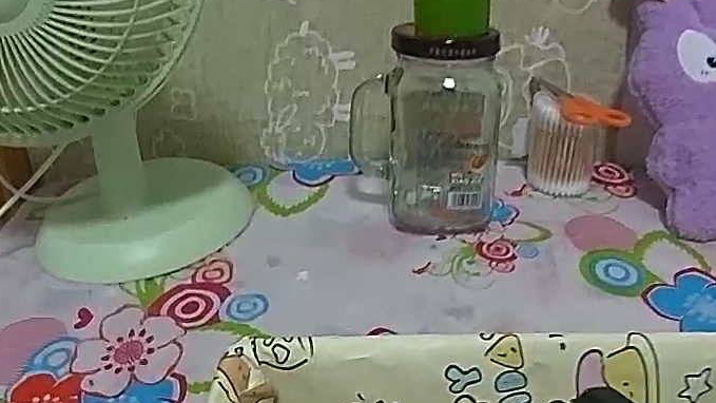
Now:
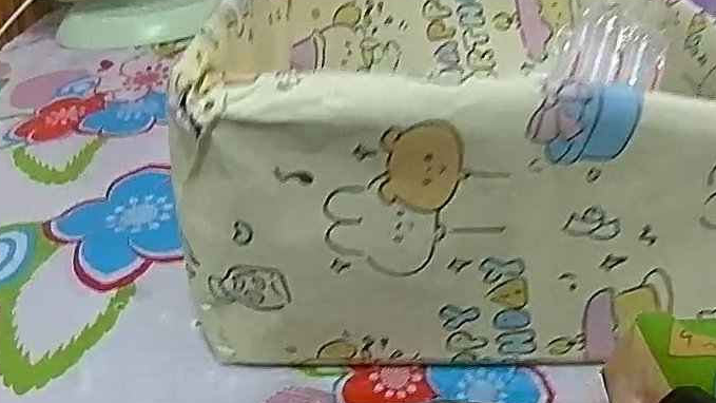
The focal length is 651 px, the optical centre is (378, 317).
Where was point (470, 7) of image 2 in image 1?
[515, 398]
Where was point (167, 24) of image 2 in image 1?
[154, 249]
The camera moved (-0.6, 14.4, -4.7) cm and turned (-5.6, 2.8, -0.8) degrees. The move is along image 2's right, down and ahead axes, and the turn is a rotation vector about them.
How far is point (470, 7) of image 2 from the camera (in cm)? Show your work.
Same point in image 1: (515, 398)
Lens distortion: too large to triangulate
Depth ≈ 26.4 cm
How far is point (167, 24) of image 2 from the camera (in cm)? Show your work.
Same point in image 1: (154, 249)
Lens distortion: too large to triangulate
Depth ≈ 45.7 cm
